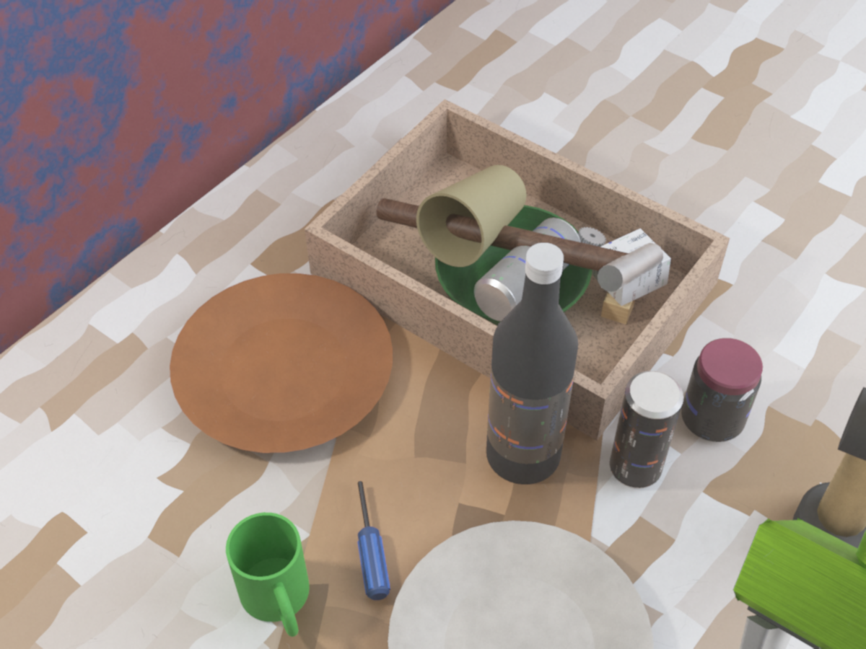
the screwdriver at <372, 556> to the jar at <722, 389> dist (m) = 0.37
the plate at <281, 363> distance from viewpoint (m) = 1.26
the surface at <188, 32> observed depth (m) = 1.35
